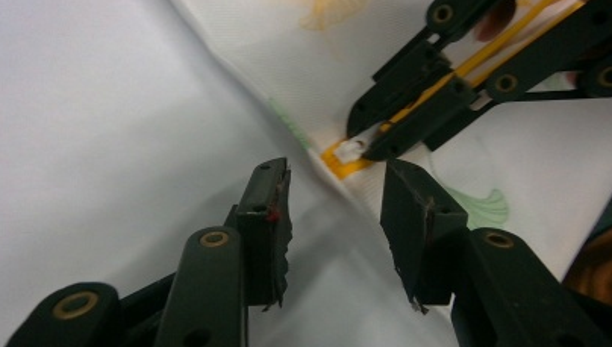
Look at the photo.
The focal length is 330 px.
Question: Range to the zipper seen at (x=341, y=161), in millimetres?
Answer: Maybe 138 millimetres.

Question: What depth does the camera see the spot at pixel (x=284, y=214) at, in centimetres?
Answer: Approximately 8.9 centimetres.

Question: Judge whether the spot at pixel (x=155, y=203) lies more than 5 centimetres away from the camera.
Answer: Yes.

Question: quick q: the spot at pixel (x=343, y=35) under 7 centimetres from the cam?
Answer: No.

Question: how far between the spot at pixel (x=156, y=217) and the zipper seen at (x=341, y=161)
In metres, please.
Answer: The distance is about 0.075 metres.

